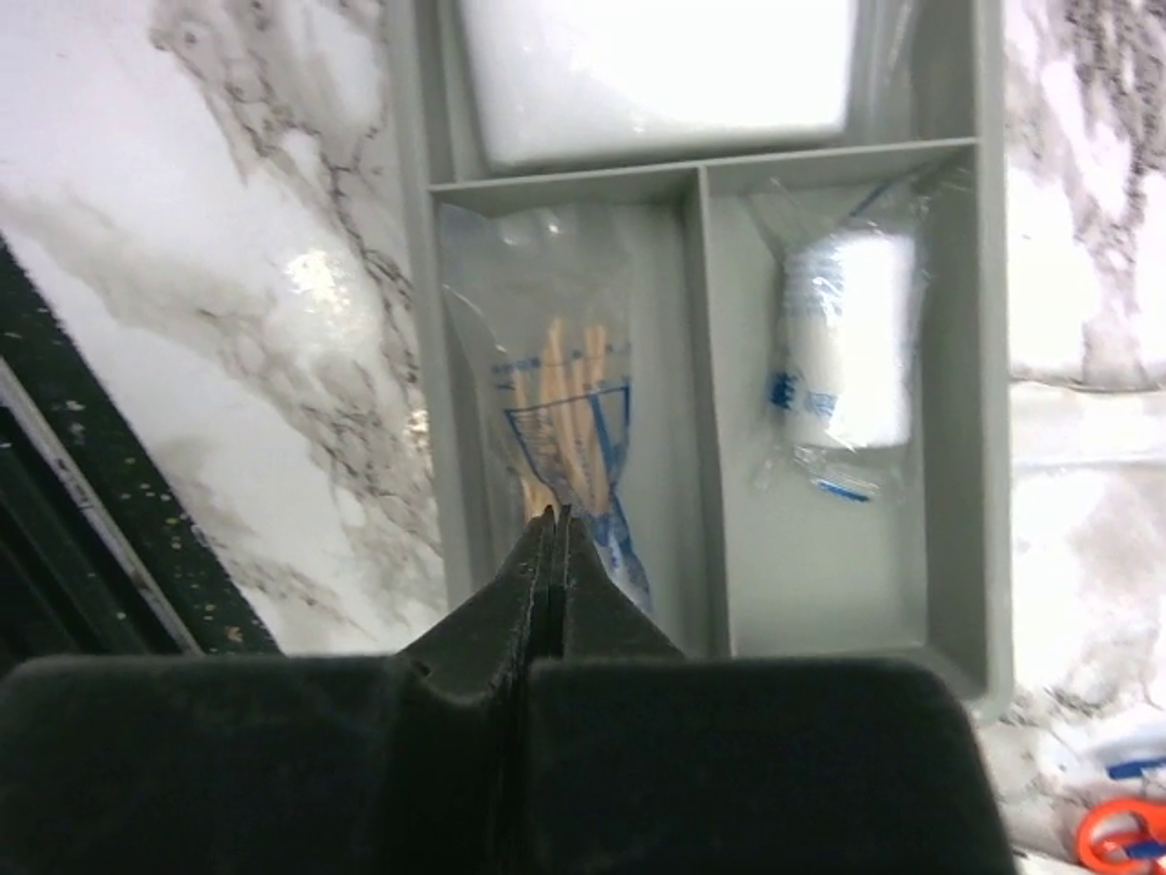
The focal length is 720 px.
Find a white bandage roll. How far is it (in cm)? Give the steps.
Pixel: (848, 308)
Edge pixels: (849, 230), (849, 449)
Size in pixels = 449 - 230 = 219 px
Physical size ≈ 5.4 cm
Depth = focal length * physical size / size in pixels = 720 * 5.4 / 219 = 17.8 cm
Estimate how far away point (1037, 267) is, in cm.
20.5
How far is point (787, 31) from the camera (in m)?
0.172
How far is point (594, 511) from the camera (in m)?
0.201
